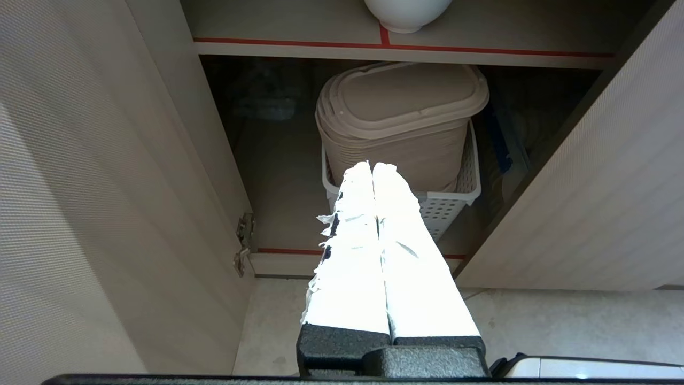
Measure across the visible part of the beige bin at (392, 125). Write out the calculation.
Real size ≈ 22.7 cm
Endpoints: (317, 122), (467, 128)
Size in pixels = √((467 - 317)² + (128 - 122)²) = 150 px
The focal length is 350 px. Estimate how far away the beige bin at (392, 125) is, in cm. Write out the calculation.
Depth = focal length · real size / size in pixels = 350 · 22.7 / 150 = 53.0 cm
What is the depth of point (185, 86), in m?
0.382
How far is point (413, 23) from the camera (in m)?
0.392
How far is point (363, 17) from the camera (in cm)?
42.9
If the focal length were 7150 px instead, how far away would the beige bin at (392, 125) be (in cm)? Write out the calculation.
Depth = focal length · real size / size in pixels = 7150 · 22.7 / 150 = 1082.0 cm
